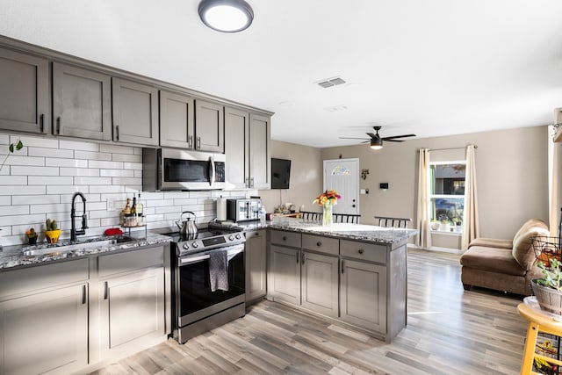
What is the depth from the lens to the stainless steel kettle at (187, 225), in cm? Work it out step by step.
Opposite edges: (187, 210), (187, 240)
Physical size parallel to the image plane ≈ 31.1 cm
Size in pixels = 240 - 210 = 30 px
Focal length ≈ 300 px
Depth = focal length × physical size / size in pixels = 300 × 31.1 / 30 = 311.0 cm
